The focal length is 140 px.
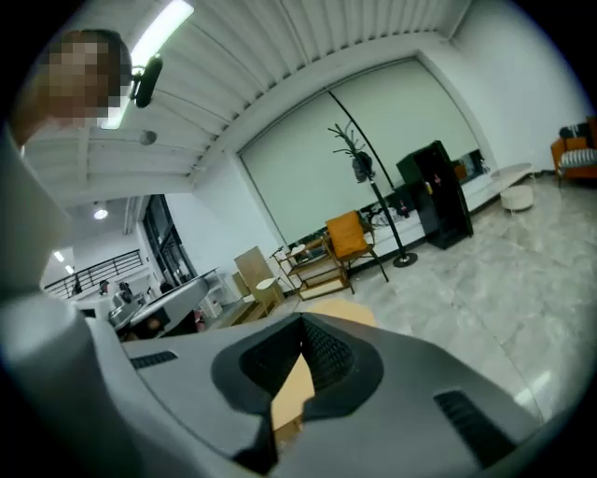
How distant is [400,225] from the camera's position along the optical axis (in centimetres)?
151.3

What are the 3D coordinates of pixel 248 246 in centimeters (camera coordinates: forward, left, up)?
(220.9, 86.8, -4.6)

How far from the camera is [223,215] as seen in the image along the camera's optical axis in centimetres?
221.4

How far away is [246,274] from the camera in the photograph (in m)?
2.330

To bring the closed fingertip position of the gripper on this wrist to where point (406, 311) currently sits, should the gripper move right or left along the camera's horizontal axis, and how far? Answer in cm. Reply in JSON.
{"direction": "right", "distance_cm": 77.8}

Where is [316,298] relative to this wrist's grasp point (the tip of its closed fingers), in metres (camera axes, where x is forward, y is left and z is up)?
(1.641, -0.199, -0.660)

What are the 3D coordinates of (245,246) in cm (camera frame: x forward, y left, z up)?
(222.5, 92.3, -4.7)

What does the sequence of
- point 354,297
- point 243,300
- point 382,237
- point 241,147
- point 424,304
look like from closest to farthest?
point 424,304, point 354,297, point 382,237, point 241,147, point 243,300

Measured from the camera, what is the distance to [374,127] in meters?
1.404

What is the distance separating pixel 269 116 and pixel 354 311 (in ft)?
8.262

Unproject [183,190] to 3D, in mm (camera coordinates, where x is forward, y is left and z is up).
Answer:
(2099, 2233, 986)

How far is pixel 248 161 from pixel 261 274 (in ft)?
6.239

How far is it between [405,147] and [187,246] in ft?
14.565

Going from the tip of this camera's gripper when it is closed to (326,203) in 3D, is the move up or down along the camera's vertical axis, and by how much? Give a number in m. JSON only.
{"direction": "up", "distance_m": 0.604}

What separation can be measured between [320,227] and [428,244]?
1446 mm

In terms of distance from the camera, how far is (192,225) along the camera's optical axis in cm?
253.8

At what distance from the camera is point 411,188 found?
4.122ft

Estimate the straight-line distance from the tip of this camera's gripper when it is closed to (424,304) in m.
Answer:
1.180

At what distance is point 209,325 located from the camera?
1794mm

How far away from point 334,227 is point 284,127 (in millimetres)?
1663

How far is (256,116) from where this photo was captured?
1.542 m

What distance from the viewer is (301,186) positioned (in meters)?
1.912

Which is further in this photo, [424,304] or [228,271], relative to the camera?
[228,271]

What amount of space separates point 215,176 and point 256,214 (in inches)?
43.59

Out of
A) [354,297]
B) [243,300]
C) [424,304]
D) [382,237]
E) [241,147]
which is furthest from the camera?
[243,300]

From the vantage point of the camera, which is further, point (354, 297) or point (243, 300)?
point (243, 300)

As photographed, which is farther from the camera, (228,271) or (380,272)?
(228,271)
